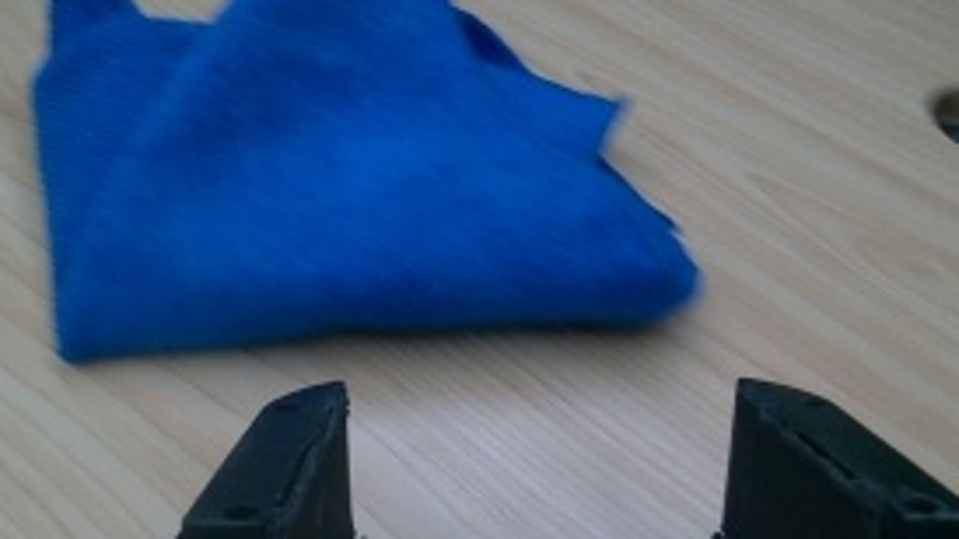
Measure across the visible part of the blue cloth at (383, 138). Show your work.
Real size ≈ 17.3 cm
Endpoints: (38, 161), (611, 124)
Apparent size = √((611 − 38)² + (161 − 124)²) = 574 px
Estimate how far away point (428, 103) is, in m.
0.223
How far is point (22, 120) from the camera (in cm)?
24.7
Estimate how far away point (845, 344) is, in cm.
21.5
